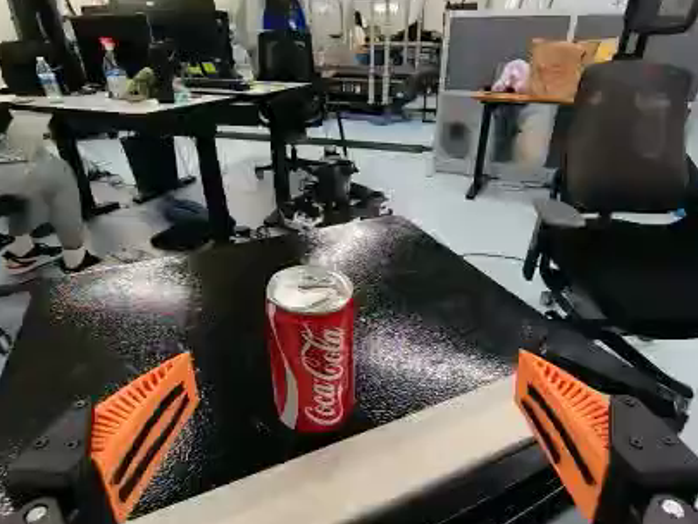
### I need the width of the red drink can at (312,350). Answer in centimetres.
About 5.6 centimetres

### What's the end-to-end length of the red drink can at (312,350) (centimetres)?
About 11.7 centimetres

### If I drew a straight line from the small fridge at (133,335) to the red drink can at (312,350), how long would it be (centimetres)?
About 21.2 centimetres

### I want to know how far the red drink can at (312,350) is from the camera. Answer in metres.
About 0.255 metres

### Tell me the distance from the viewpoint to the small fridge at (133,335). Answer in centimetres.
About 37.4 centimetres

